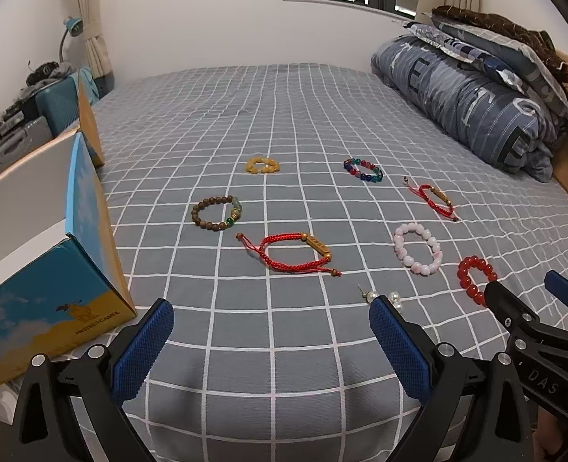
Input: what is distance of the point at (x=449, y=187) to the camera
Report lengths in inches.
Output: approx. 14.0in
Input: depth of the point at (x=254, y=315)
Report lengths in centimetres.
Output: approx. 19.3cm
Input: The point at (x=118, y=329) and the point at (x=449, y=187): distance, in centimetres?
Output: approx. 51.3cm
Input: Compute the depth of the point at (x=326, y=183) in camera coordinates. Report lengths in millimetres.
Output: approx. 341mm
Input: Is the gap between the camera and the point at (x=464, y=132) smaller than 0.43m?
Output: no
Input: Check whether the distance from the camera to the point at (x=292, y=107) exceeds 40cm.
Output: yes
